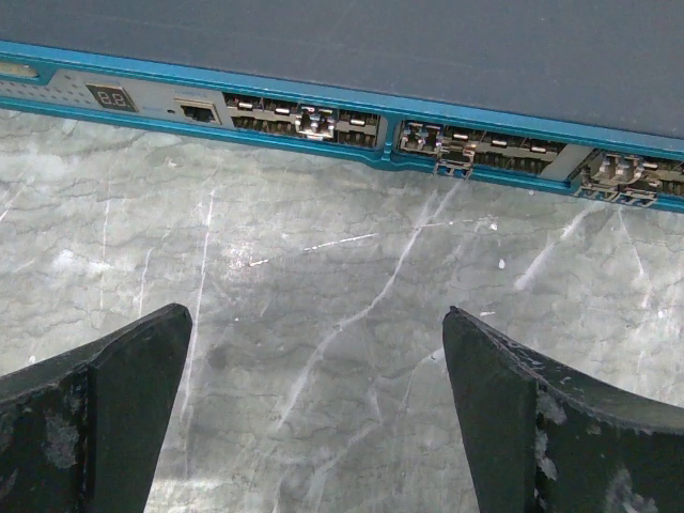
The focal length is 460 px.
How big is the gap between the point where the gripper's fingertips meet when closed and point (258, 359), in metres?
0.04

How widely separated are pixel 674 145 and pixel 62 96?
22.8 centimetres

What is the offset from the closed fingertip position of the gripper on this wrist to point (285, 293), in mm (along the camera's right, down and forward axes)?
(-13, -4, 28)

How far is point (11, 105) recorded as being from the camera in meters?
0.20

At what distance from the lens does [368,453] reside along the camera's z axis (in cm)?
15.9

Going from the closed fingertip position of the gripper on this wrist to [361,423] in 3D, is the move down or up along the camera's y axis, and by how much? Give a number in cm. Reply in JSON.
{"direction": "down", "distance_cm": 4.0}

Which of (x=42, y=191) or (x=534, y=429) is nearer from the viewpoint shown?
(x=534, y=429)

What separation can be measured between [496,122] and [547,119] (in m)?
0.02

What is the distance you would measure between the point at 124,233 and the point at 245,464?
0.10 m

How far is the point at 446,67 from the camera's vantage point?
16.0 centimetres

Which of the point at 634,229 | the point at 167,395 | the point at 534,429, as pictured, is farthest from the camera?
the point at 634,229

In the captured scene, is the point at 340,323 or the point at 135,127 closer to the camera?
the point at 340,323

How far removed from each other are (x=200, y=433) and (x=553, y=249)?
0.15 metres

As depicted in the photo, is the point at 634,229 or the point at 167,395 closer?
the point at 167,395

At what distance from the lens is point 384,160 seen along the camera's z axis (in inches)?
7.37

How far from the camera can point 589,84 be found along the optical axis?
0.16 metres

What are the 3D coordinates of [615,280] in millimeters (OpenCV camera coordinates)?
(106, 9, 180)

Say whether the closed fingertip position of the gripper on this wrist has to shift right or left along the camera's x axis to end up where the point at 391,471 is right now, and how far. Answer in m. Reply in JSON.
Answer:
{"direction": "right", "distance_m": 0.026}

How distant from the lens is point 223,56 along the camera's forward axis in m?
0.16

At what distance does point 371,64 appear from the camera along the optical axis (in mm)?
161

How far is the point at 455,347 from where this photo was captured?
134 mm

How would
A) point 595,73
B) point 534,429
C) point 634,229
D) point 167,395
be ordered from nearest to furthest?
point 534,429 < point 167,395 < point 595,73 < point 634,229

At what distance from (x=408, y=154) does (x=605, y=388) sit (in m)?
0.12

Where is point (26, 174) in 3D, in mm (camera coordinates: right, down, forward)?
(-135, -35, 193)

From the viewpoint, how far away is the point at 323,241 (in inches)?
7.26

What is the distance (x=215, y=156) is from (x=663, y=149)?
0.17 meters

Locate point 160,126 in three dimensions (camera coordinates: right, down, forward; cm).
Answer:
(-7.7, -5.5, 19.5)
